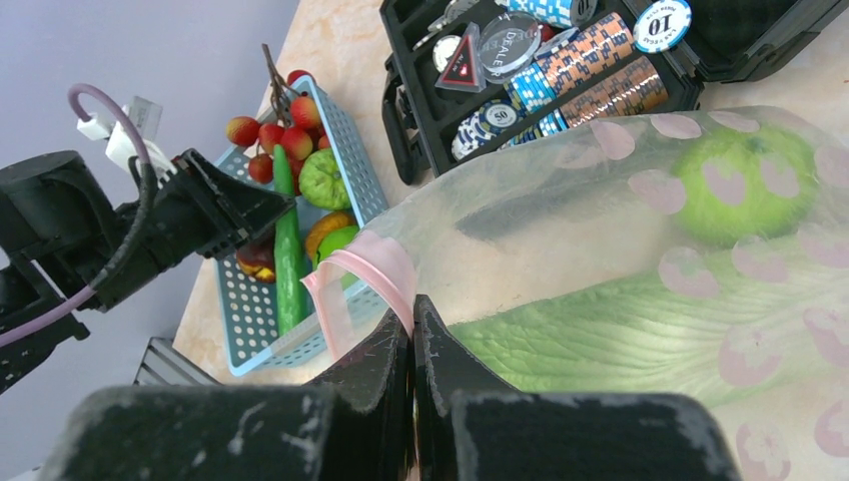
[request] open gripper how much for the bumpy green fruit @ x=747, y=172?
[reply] 7.5 centimetres
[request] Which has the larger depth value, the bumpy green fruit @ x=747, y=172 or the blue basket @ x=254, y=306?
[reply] the blue basket
